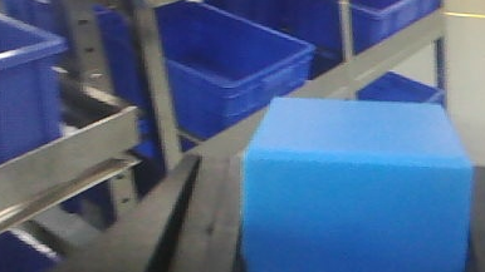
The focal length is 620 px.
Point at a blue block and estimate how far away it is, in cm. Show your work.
Location: (358, 187)
Opposite edges: (244, 227), (466, 237)
Apparent size = sqrt((466 - 244)^2 + (237 - 227)^2) = 222 px
Actual size ≈ 3.3 cm
Distance from the camera = focal length * actual size / apparent size = 620 * 3.3 / 222 = 9.2 cm
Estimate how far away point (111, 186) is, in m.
1.110
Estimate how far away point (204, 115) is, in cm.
136.4
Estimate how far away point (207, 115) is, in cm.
135.6
